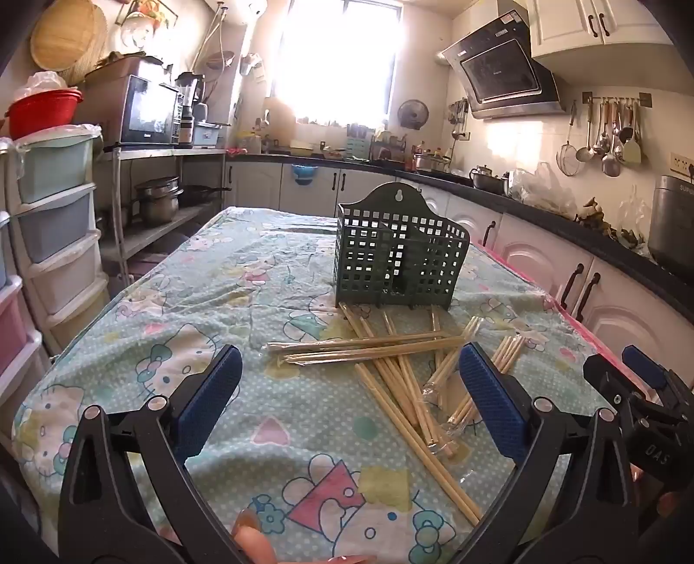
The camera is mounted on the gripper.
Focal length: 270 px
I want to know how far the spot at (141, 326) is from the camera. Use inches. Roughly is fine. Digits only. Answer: 9
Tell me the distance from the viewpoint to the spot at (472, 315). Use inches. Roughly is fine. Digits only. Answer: 15
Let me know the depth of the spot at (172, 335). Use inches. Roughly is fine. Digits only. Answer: 9
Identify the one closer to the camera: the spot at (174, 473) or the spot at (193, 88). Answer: spot at (174, 473)
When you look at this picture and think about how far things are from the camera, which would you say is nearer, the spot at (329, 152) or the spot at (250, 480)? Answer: spot at (250, 480)
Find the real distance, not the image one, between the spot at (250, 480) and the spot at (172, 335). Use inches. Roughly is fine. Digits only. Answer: 7
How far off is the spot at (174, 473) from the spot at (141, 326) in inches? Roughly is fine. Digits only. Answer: 11
